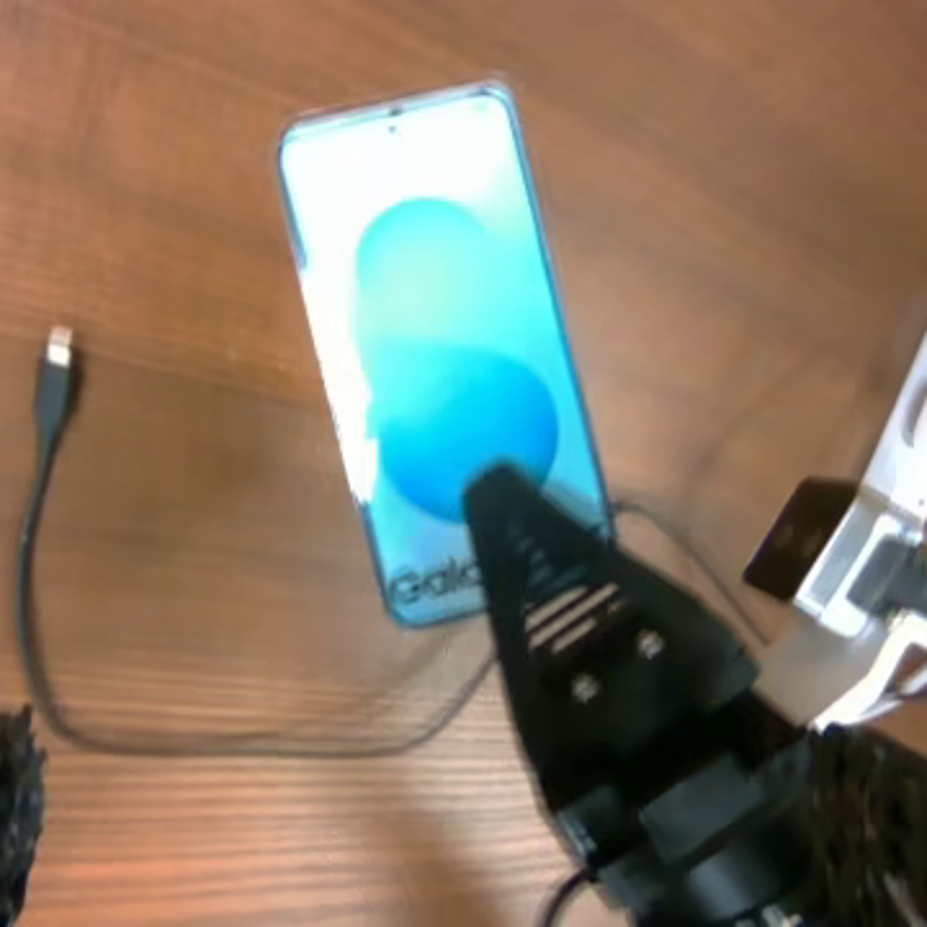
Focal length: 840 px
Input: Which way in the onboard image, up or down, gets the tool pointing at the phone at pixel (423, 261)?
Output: Up
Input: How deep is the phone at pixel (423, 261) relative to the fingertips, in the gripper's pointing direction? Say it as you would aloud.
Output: Sixteen centimetres
